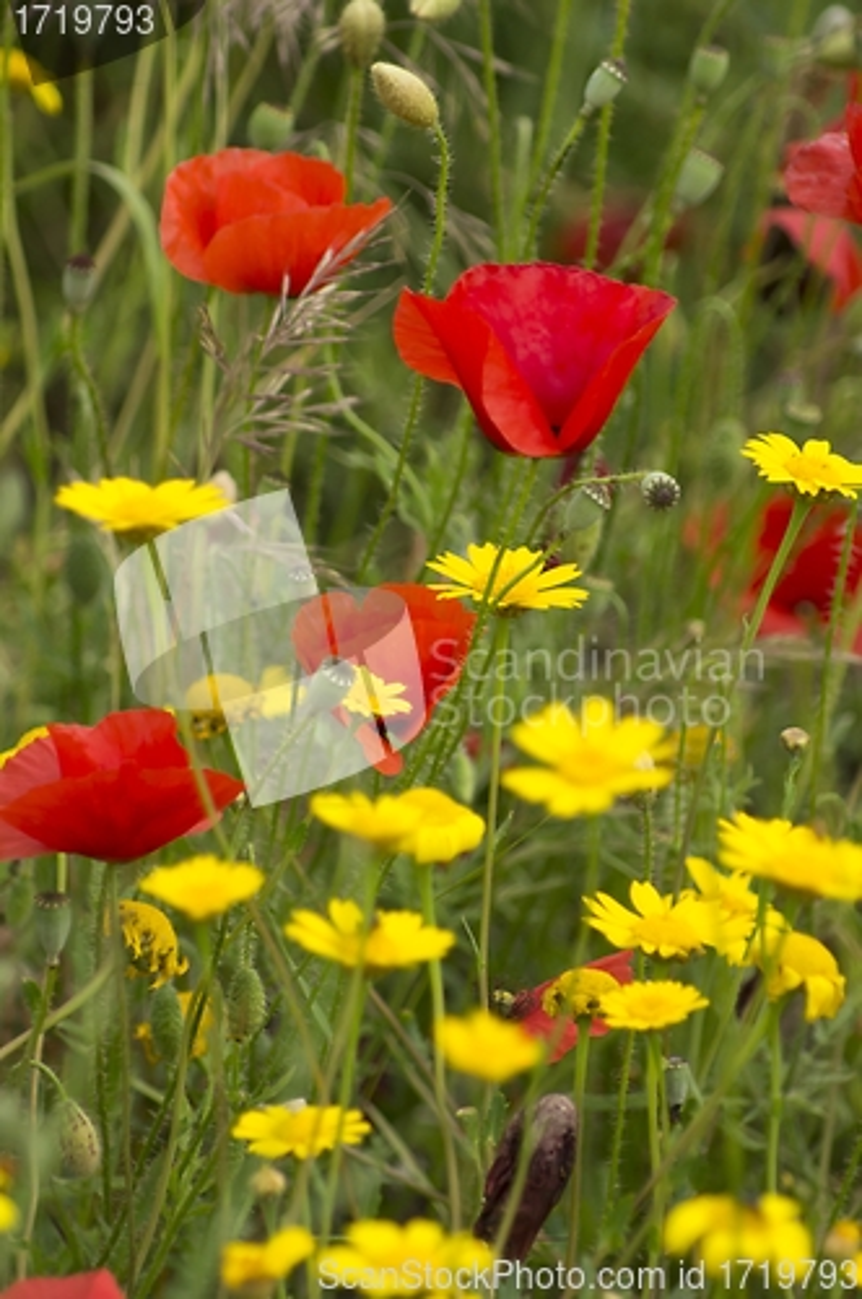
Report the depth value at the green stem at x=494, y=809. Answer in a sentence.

The z-distance from the camera to the green stem at x=494, y=809 is 72.2 centimetres.

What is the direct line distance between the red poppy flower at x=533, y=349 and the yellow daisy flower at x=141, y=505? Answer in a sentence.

A straight line from the red poppy flower at x=533, y=349 to the yellow daisy flower at x=141, y=505 would be 17.4 centimetres long.

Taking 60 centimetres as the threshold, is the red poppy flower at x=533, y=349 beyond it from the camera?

yep

